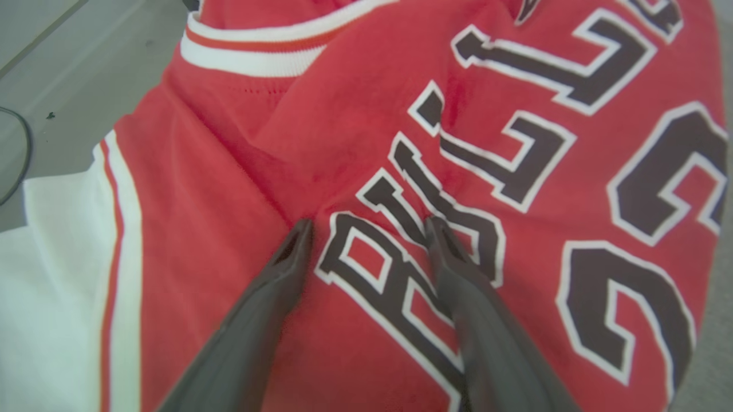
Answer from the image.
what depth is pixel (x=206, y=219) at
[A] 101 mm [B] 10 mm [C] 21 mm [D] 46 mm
[A] 101 mm
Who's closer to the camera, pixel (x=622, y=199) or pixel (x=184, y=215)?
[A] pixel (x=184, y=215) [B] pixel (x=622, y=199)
[B] pixel (x=622, y=199)
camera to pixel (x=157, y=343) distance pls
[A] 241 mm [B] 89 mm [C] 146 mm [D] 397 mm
[B] 89 mm
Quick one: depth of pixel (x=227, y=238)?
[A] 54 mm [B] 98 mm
[B] 98 mm
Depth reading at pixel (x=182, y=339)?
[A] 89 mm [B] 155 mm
[A] 89 mm
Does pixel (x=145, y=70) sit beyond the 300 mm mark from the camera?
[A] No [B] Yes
[B] Yes
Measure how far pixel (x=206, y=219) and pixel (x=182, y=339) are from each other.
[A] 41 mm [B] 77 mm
[A] 41 mm
